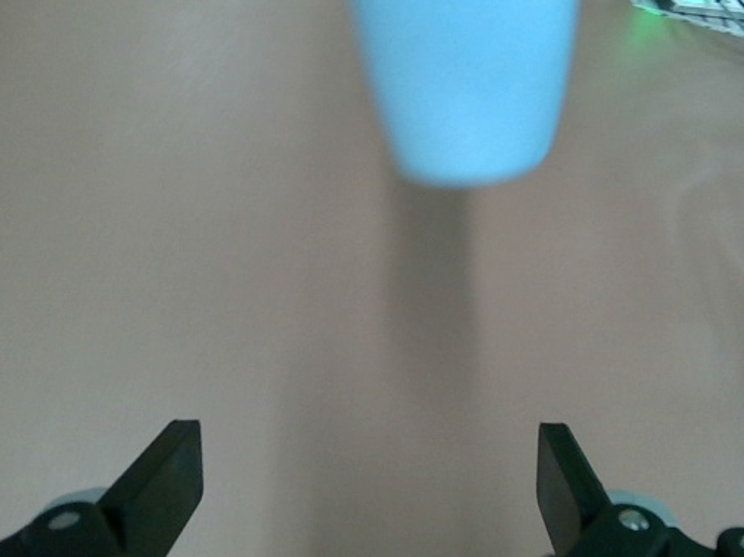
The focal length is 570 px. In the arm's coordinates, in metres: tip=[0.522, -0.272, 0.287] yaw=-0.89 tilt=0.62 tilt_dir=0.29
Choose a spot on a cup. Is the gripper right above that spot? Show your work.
Cup: pixel (464, 6)
Spot straight below the gripper: (293, 483)
Gap right in the picture ≈ 0.026 m
Gap up in the picture ≈ 0.145 m
Picture right, in the arm's axes = (cos(yaw), sin(yaw)) = (cos(-0.89), sin(-0.89)) = (0.629, -0.777)
Picture up, in the arm's axes = (-sin(yaw), cos(yaw)) = (0.777, 0.629)
Move = gap right · picture right + gap up · picture up = 0.026 · (0.629, -0.777) + 0.145 · (0.777, 0.629) = (0.129, 0.071) m
Target = tip + move = (0.522, -0.272) + (0.129, 0.071) = (0.651, -0.201) m
Length of the move = √(0.129² + 0.071²) = 0.147 m
Lined up (within 0.02 m)? 0.147 ≥ 0.02, so no
